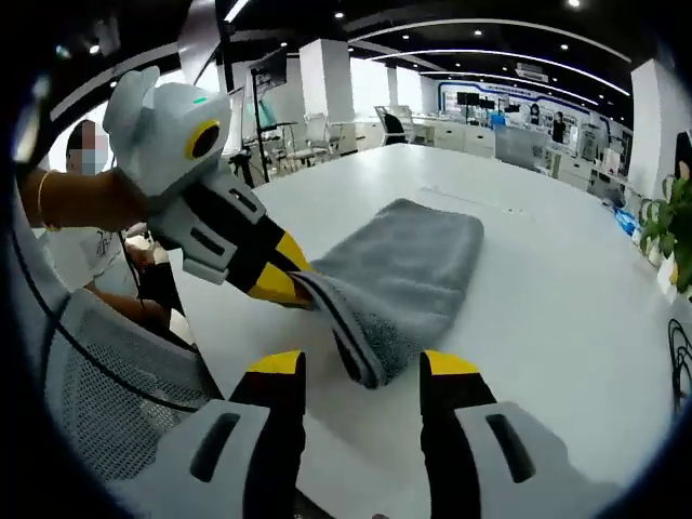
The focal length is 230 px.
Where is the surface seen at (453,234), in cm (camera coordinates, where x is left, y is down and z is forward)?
(-15.3, -2.9, 34.0)

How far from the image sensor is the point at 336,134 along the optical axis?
12.313 ft

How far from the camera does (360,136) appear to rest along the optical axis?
3923mm

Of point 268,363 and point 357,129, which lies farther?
point 357,129

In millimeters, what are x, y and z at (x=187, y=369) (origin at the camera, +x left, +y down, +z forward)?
(186, 128, 173)

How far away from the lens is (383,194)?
1.750 feet

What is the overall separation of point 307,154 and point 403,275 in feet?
10.036

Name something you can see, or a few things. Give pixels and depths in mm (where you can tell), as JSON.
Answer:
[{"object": "white table", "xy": [541, 324], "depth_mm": 200}, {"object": "mesh chair", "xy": [103, 395]}, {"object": "grey towel", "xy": [415, 265], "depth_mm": 291}]

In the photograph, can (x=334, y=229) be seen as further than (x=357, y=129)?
No

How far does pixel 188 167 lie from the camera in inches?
3.81

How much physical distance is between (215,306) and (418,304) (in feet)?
0.862

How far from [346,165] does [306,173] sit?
14.8 cm

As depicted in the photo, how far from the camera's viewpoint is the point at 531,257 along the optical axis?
11.88 inches

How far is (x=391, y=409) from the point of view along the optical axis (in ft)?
0.520

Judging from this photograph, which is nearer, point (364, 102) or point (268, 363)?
point (268, 363)

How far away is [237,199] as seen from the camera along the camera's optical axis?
0.155m

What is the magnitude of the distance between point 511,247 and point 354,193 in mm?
379

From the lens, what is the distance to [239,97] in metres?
0.570
